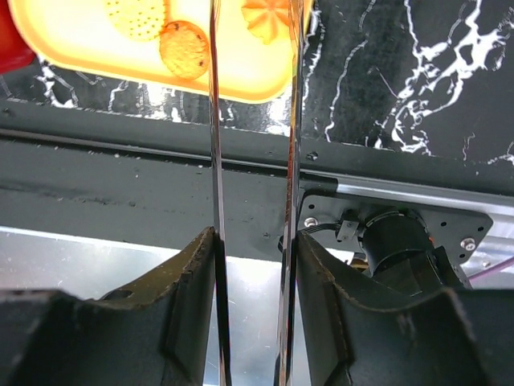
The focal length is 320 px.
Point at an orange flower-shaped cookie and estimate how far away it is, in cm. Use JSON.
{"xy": [267, 16], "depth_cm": 23.0}
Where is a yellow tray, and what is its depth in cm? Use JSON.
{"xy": [72, 32], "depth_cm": 25.2}
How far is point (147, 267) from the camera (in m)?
0.40
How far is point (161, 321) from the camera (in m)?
0.06
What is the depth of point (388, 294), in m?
0.07
